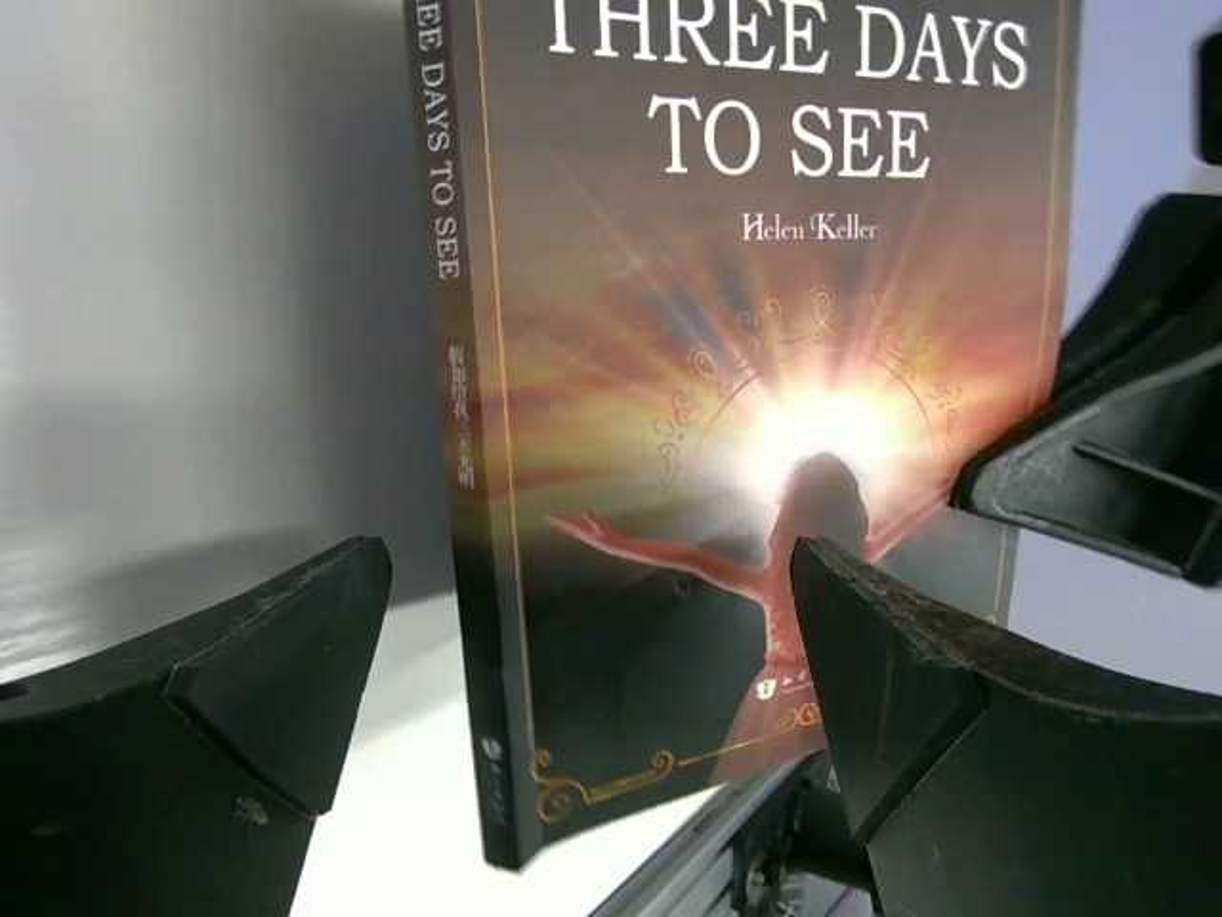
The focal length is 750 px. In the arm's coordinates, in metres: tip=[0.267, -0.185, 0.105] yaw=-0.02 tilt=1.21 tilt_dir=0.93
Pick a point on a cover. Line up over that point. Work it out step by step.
Cover: pixel (764, 383)
Spot straight below the gripper: (587, 550)
Error right in the image ≈ 0.020 m
Error up in the image ≈ 0.032 m
Image right, in the arm's axes = (cos(yaw), sin(yaw)) = (cos(-0.02), sin(-0.02)) = (1.000, -0.020)
Image up, in the arm's axes = (-sin(yaw), cos(yaw)) = (0.020, 1.000)
Move = error right × image right + error up × image up = 0.020 × (1.000, -0.020) + 0.032 × (0.020, 1.000) = (0.021, 0.032) m
Goal = tip + move = (0.267, -0.185) + (0.021, 0.032) = (0.288, -0.153) m
Length of the move = √(0.021² + 0.032²) = 0.038 m
Lined up to begin with (within 0.02 m)? 0.038 ≥ 0.02, so no
